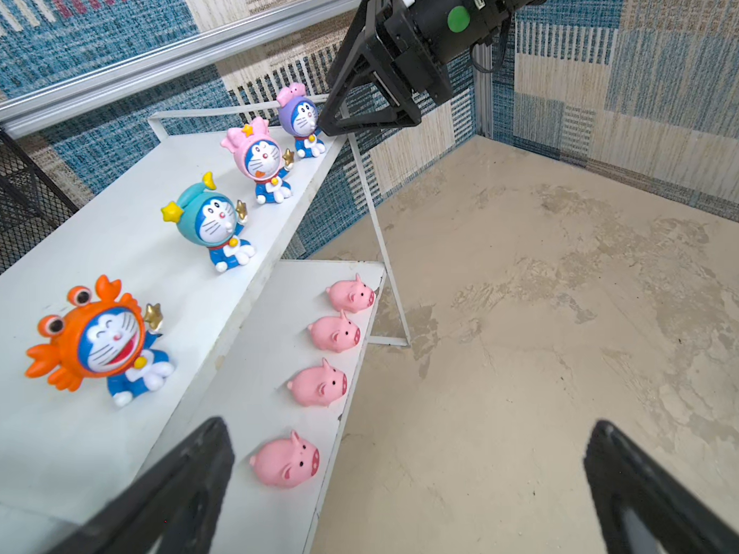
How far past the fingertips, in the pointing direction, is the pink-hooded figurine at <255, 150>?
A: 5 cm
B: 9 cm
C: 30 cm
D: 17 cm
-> D
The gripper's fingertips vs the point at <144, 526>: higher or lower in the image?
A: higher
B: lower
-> A
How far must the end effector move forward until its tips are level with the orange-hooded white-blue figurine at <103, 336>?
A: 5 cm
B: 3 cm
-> A
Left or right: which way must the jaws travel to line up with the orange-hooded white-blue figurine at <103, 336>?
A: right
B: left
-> B
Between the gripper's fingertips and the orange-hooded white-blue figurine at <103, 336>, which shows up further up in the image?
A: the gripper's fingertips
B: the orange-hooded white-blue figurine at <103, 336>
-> B
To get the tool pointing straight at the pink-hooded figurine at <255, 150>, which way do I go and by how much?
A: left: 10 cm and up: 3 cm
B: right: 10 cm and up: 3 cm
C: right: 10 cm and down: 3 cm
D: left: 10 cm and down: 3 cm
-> A
